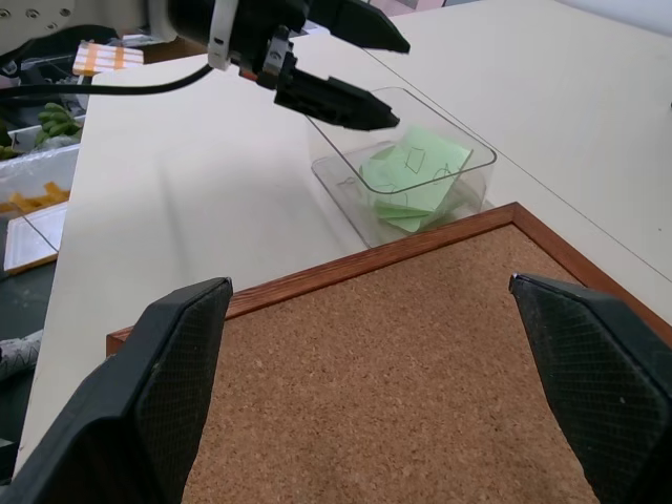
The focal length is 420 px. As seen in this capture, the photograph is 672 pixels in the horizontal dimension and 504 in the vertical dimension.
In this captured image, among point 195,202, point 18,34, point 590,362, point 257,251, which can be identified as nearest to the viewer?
point 590,362

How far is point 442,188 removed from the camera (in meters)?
0.271

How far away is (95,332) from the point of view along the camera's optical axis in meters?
0.262

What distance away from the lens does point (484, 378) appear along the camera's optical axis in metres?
0.209

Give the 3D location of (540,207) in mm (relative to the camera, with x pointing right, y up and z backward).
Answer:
(166, 35, -325)

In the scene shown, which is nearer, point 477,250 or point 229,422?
point 229,422

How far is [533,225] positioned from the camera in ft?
0.946

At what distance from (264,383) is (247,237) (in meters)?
0.132

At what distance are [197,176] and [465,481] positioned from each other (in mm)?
324

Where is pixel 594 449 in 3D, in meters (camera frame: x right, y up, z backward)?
(0.046, -0.034, -0.071)

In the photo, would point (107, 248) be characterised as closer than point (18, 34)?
No

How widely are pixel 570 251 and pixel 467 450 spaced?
15.6 cm

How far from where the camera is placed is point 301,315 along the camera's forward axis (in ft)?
0.806

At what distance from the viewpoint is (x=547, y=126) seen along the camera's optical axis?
416mm

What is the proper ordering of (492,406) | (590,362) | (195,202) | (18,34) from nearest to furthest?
(590,362) → (492,406) → (18,34) → (195,202)

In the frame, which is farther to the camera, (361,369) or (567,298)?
(361,369)

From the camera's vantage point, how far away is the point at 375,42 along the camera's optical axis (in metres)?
0.276

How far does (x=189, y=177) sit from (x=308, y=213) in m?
0.130

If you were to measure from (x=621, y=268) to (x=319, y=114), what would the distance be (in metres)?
0.224

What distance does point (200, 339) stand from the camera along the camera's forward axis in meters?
0.080

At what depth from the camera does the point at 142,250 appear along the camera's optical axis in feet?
1.035

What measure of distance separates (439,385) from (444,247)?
0.343 feet

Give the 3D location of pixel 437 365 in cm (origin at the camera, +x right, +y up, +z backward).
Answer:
(5.6, -6.0, -21.6)
